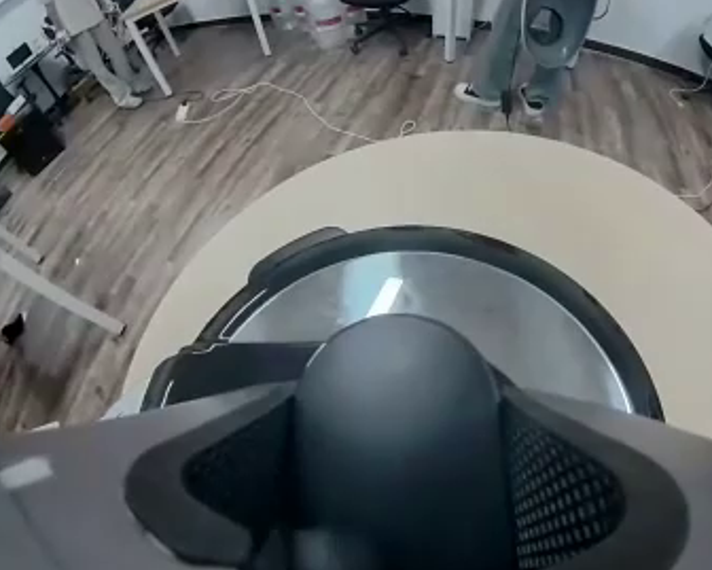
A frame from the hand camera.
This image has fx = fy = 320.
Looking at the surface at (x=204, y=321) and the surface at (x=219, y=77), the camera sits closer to the surface at (x=204, y=321).
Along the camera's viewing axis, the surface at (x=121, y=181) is 1.92 metres out.
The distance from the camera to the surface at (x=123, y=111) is 2.43 metres.
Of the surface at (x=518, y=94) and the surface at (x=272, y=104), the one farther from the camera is the surface at (x=272, y=104).
